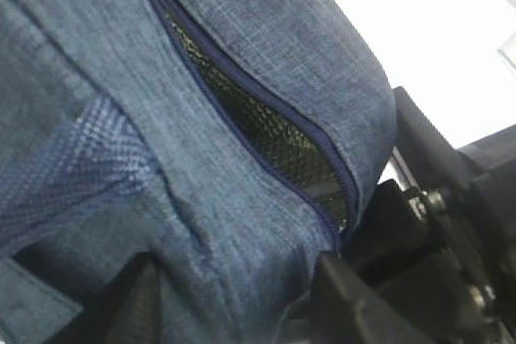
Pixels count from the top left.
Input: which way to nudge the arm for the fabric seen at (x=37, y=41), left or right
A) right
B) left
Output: B)
